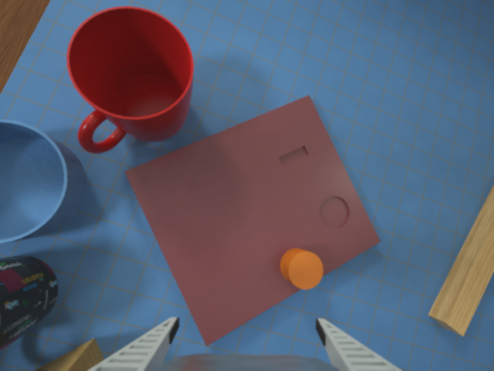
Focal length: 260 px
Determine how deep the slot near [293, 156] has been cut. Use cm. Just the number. 0.4
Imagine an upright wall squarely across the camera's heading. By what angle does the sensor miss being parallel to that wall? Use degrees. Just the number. 77
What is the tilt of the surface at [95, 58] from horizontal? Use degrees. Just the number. 86
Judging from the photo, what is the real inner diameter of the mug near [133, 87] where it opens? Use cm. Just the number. 8.5
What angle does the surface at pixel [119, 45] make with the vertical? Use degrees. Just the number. 5
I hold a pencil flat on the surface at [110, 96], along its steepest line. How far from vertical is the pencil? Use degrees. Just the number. 8
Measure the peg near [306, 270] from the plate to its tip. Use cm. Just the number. 2.5
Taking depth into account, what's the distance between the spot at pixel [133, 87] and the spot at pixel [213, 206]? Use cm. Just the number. 14.9
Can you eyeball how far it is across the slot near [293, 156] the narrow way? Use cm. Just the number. 1.1
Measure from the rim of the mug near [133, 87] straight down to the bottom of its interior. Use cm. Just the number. 8.2
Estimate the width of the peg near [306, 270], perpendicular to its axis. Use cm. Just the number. 3.5
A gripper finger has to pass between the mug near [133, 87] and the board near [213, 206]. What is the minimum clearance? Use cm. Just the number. 1.6
